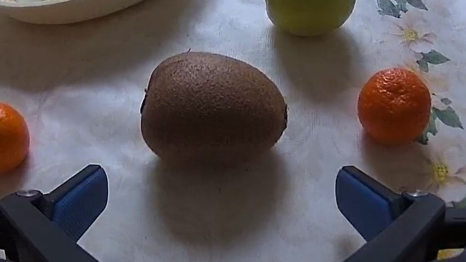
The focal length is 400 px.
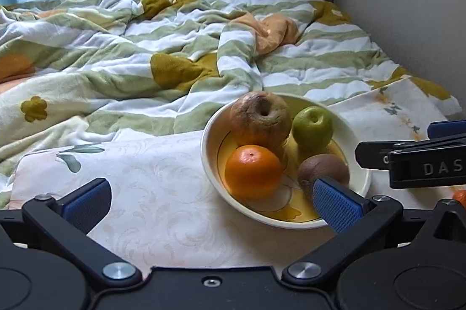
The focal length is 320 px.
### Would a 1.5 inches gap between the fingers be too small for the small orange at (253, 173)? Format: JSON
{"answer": true}

